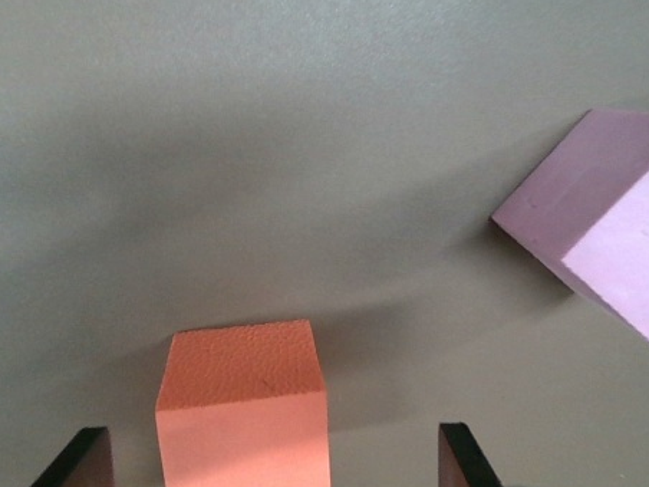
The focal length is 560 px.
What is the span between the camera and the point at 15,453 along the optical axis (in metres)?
0.250

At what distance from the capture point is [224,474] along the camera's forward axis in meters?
0.205

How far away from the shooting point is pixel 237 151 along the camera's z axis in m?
0.222

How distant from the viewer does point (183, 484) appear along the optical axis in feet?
0.672

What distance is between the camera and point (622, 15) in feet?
0.735

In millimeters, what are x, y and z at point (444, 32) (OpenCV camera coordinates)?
(47, -83, 218)

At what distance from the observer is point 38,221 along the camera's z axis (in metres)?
0.221

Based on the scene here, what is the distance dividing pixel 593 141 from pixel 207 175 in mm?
154

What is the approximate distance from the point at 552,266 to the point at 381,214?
0.070 metres

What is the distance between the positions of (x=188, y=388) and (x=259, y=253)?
62 mm

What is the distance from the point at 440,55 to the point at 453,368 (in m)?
0.141

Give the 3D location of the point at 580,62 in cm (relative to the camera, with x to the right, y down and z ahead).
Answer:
(10.6, -7.5, 22.8)

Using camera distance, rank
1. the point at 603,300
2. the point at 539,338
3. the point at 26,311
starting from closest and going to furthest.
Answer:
the point at 603,300
the point at 26,311
the point at 539,338

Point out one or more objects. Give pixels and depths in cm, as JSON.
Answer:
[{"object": "pink block", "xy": [639, 223], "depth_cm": 18.6}, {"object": "orange block", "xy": [244, 436], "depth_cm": 20.2}]

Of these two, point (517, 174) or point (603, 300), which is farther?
point (517, 174)

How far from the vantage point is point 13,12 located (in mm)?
197

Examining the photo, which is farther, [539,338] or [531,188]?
[539,338]

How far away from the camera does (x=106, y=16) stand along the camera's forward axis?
0.661 feet
